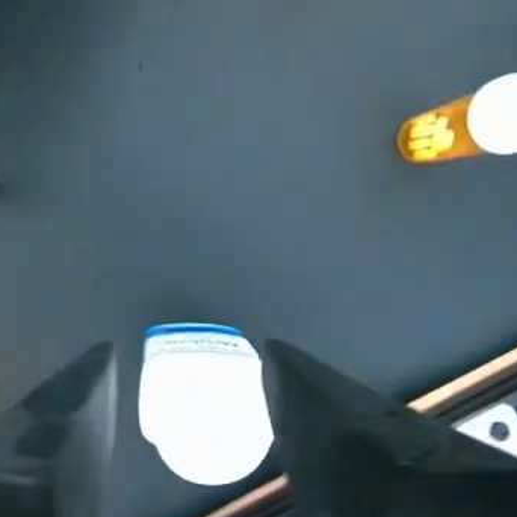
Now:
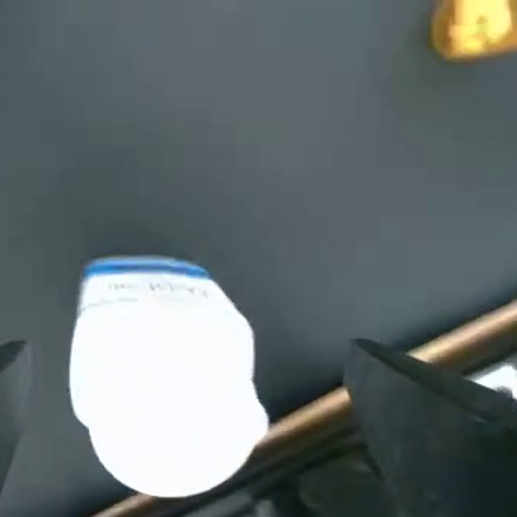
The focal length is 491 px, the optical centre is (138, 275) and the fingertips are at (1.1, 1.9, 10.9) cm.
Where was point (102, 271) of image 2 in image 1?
[160, 332]
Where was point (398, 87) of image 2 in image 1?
[379, 186]
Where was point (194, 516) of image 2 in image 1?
out of view
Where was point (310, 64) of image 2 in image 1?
[309, 173]
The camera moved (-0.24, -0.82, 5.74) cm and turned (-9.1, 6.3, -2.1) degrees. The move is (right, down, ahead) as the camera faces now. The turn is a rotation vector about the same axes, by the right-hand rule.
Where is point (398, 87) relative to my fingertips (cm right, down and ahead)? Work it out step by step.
Same point in image 1: (379, 186)
Lens distortion: small
Without the rotation = (379, 186) rotated by (9.1, -6.3, 2.1) degrees = (328, 117)
Parallax in x = 328 - 398 = -70 px
Pixels from centre = 328 - 138 = 190 px
Depth = (focal length * move right - pixels from centre * move ahead) / parallax = (491 * (-0.24) - 190 * 5.74) / (-70) = (-117.84 - 1090.6) / (-70) = -1208.44 / (-70) = 17.3 cm
Right of the camera = (x - centre x) * depth / focal length = (398 - 138) * 17.3 / 491 = 9.2 cm
Down from the camera = (y - centre y) * depth / focal length = (87 - 275) * 17.3 / 491 = -6.6 cm
Offset = (right, down, depth) - fingertips = (9.2, -6.6, 17.3) - (1.1, 1.9, 10.9) = (8.1, -8.5, 6.4) cm
Would closing now pinch that exact spot? no
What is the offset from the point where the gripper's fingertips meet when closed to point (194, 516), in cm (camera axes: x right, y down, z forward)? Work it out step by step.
Same point in image 1: out of view, so can't triangulate
Depth by eye ≈ 20.8 cm
Right of the camera = (x - centre x) * depth / focal length = (194 - 138) * 20.8 / 491 = 2.4 cm
Down from the camera = (y - centre y) * depth / focal length = (516 - 275) * 20.8 / 491 = 10.2 cm
Offset = (right, down, depth) - fingertips = (2.4, 10.2, 20.8) - (1.1, 1.9, 10.9) = (1.3, 8.3, 9.9) cm
Would closing now pinch that exact spot? no
